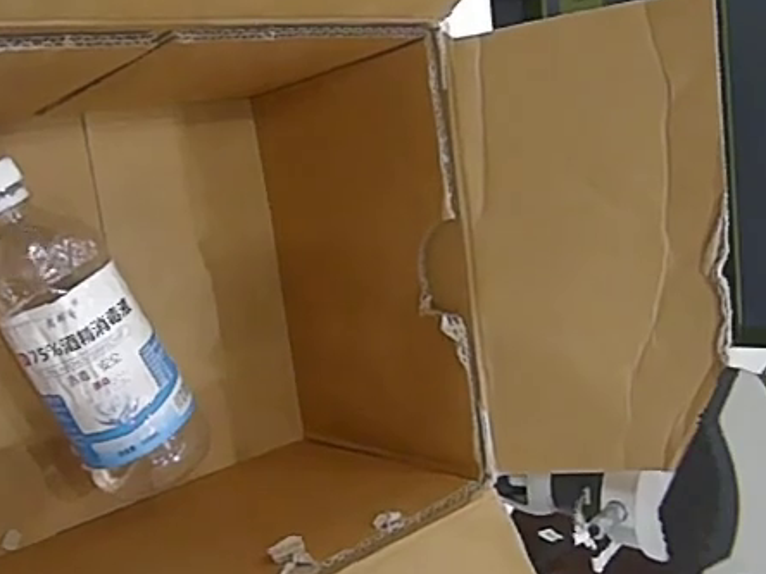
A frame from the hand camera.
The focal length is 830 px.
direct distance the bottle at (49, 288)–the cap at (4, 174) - 52 millimeters
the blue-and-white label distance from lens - 341 millimeters
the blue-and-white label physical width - 55 millimeters
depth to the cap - 344 millimeters
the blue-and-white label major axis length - 78 millimeters
